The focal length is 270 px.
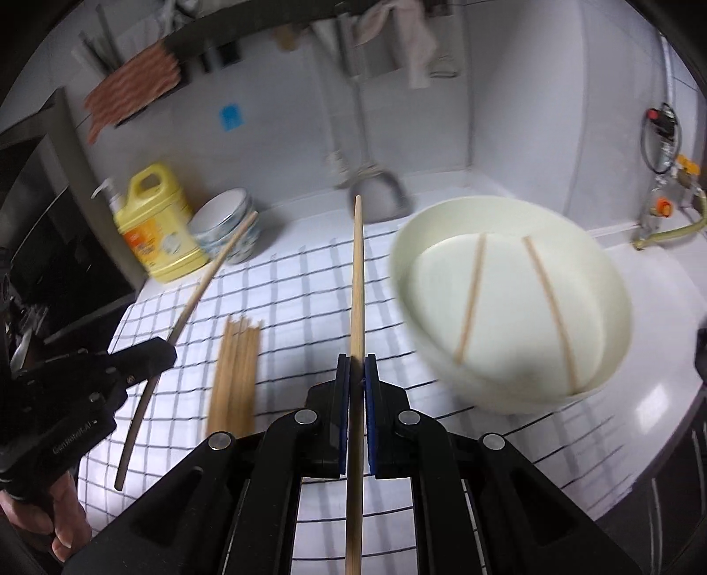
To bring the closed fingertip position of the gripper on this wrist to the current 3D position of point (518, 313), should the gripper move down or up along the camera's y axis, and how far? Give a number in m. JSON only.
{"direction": "up", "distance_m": 0.024}

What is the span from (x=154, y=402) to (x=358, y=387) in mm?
335

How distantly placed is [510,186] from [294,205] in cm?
39.5

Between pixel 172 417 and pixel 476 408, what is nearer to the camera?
pixel 476 408

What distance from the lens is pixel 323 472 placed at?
6.4cm

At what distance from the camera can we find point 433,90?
0.36 metres

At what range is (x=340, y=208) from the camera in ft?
1.64

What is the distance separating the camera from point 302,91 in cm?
33.5

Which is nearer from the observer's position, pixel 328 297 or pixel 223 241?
pixel 328 297

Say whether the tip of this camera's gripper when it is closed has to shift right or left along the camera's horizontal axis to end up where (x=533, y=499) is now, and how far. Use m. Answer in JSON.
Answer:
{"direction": "right", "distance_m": 0.044}

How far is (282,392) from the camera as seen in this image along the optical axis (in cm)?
27.3

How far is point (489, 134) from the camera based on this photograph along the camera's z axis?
1.244ft

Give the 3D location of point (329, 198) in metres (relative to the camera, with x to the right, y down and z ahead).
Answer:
(-0.046, -0.194, 0.486)

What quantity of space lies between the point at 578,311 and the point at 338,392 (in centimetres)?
31.2

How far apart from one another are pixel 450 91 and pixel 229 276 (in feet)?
1.66

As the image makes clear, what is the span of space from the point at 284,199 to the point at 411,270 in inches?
11.69

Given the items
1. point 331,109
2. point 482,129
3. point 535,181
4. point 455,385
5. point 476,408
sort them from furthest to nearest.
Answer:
point 482,129
point 331,109
point 535,181
point 476,408
point 455,385

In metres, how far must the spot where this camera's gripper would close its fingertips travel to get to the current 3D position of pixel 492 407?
0.15

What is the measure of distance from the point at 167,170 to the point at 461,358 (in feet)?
1.63

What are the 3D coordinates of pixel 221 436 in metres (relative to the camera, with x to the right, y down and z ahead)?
(-0.038, 0.038, 0.064)

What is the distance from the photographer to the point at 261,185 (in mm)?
447

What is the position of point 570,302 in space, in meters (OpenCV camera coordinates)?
(0.262, 0.001, 0.253)

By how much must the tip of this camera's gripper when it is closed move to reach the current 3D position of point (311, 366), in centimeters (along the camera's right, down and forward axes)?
(-4.8, 3.4, 16.0)

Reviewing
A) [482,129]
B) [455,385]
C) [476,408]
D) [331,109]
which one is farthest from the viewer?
[482,129]

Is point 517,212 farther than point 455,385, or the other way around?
point 517,212

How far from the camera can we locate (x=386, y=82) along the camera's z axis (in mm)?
344

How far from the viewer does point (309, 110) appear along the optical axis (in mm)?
363
